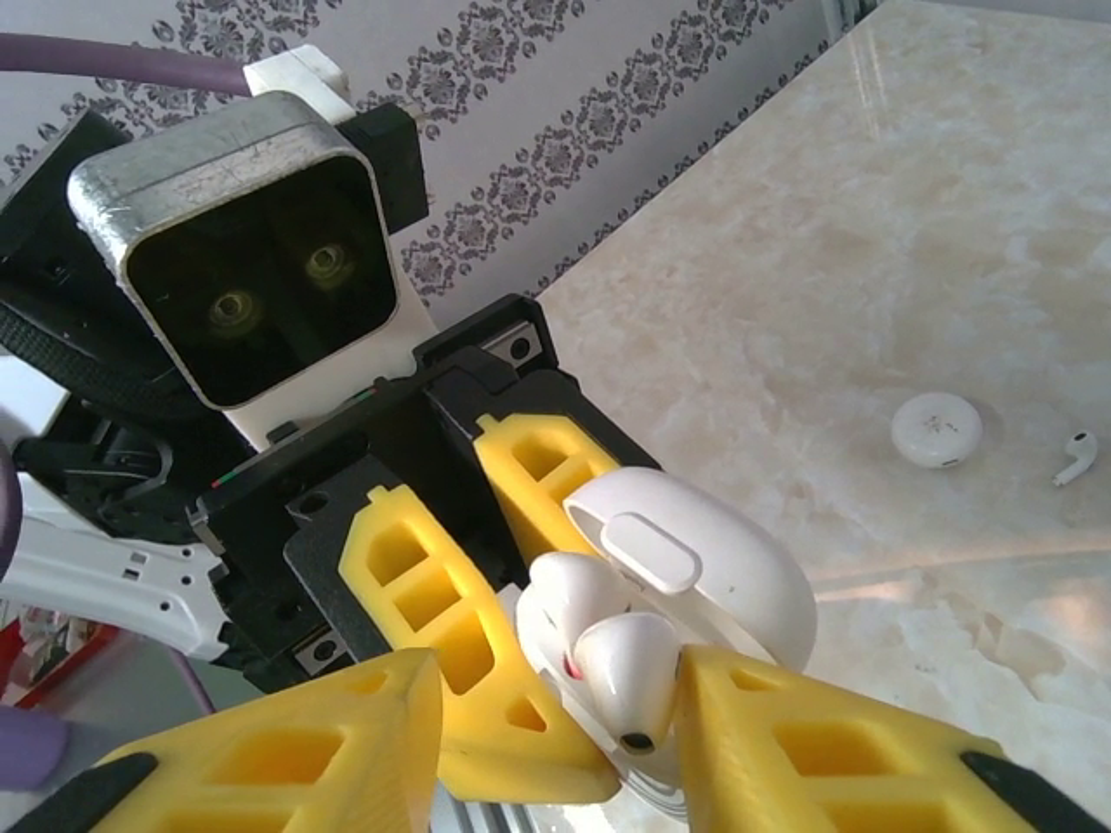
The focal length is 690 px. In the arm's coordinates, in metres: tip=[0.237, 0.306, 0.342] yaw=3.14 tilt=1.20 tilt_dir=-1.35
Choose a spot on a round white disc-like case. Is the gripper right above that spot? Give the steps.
Round white disc-like case: at (938, 429)
Spot straight below the gripper: (574, 690)
Error right in the image: about 0.093 m
Error up in the image: about 0.224 m
Image right, in the arm's axes = (cos(yaw), sin(yaw)) = (cos(3.14), sin(3.14)) = (-1.000, 0.002)
Image up, in the arm's axes = (-sin(yaw), cos(yaw)) = (-0.002, -1.000)
Move = error right * image right + error up * image up = 0.093 * (-1.000, 0.002) + 0.224 * (-0.002, -1.000) = (-0.093, -0.224) m
Goal = tip + move = (0.237, 0.306) + (-0.093, -0.224) = (0.144, 0.082) m
Length of the move = sqrt((-0.093)^2 + (-0.224)^2) = 0.243 m
Lined up (within 0.02 m)? 0.243 >= 0.02, so no
